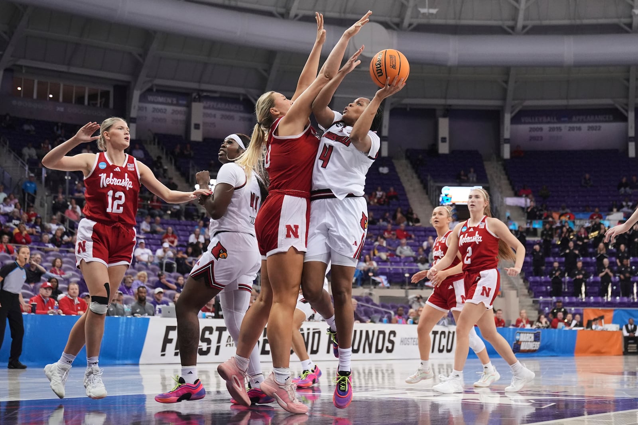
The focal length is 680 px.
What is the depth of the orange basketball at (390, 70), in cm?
497.7
